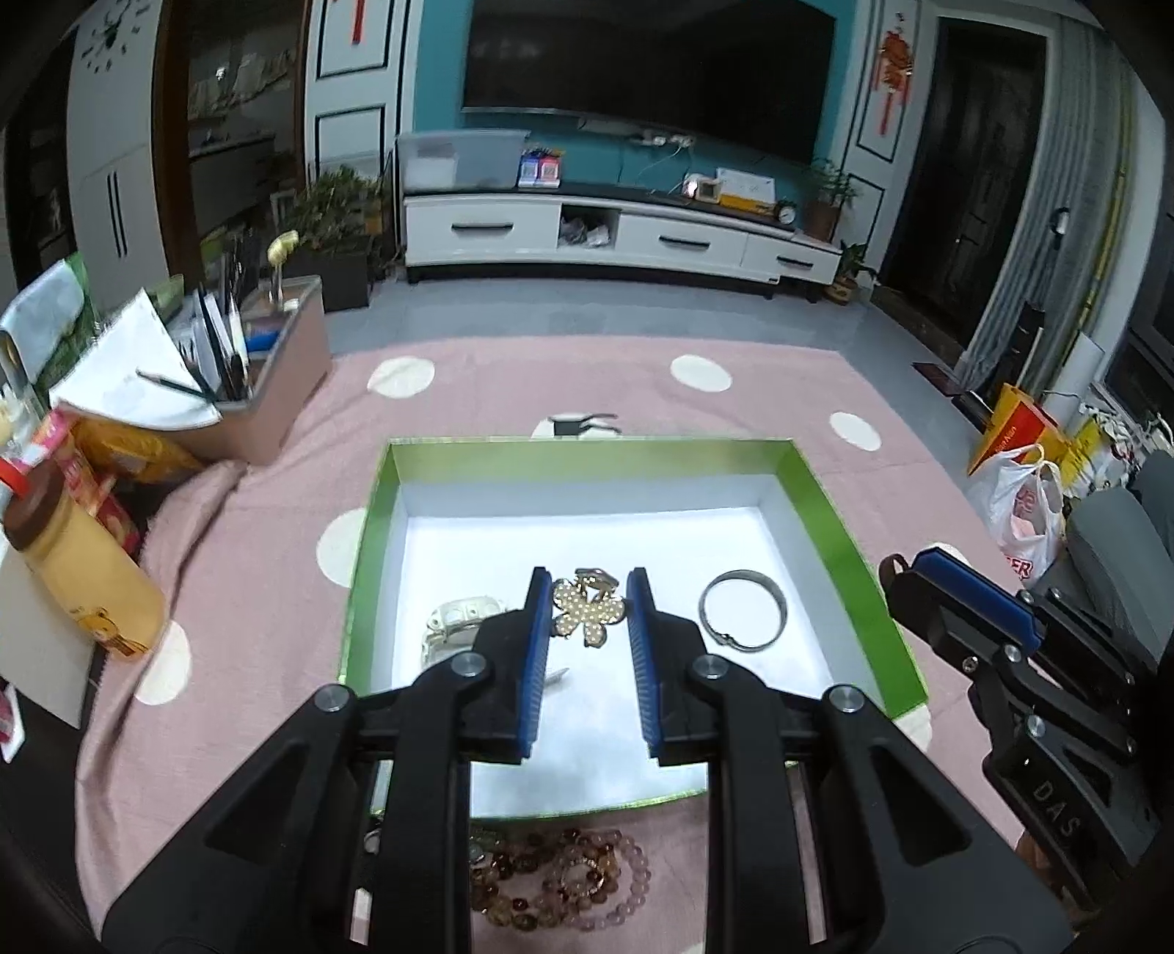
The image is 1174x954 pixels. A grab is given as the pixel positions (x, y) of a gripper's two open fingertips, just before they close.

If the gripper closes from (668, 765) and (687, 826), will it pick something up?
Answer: Yes

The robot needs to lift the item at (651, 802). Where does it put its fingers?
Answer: [[580, 787], [588, 839]]

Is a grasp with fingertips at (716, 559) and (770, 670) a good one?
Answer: Yes

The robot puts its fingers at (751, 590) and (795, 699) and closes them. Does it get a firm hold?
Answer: No

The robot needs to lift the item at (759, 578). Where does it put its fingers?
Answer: [[718, 559], [775, 668]]

